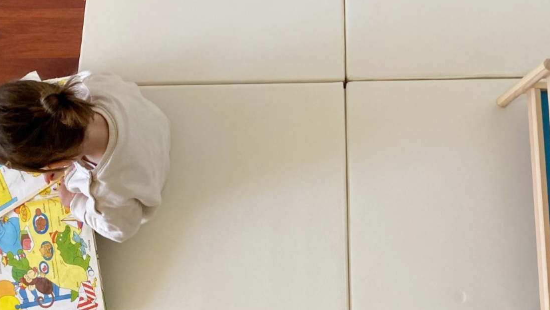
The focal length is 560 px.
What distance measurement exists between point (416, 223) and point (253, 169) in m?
0.41

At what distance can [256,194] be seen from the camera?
4.53ft

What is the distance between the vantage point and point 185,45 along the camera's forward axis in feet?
4.95

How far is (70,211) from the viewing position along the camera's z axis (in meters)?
1.40

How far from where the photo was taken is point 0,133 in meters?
1.02

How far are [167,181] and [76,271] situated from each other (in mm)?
287

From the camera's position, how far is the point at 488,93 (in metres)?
1.36

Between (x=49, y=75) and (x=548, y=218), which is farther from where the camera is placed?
(x=49, y=75)

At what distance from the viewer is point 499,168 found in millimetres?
1318

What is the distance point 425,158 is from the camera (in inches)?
53.0

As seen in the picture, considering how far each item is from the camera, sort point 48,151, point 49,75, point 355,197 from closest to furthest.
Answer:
point 48,151
point 355,197
point 49,75

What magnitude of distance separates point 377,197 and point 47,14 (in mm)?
1150

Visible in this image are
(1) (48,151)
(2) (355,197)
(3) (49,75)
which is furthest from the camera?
(3) (49,75)

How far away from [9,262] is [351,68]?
948 millimetres

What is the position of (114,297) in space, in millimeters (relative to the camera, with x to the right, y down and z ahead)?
(-369, 329, 1370)

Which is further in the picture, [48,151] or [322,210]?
[322,210]

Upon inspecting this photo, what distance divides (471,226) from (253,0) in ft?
2.68

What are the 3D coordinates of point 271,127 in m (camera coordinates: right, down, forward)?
(-0.01, -0.07, 1.41)

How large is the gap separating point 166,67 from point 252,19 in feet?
0.85

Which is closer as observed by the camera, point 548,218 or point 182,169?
point 548,218

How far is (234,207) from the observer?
1380mm

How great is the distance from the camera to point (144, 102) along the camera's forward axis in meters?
1.34

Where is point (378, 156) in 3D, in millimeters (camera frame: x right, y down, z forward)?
(254, 5, 1363)
